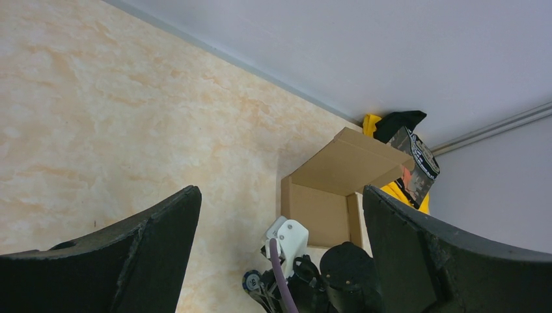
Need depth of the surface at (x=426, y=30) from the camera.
About 58.8 cm
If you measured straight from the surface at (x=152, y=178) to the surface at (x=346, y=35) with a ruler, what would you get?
About 48.6 cm
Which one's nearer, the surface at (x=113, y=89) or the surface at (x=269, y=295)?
The surface at (x=269, y=295)
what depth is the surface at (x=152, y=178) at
About 44.3 cm
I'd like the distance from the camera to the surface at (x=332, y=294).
About 29.5 cm
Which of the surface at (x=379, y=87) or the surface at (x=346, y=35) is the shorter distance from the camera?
The surface at (x=346, y=35)
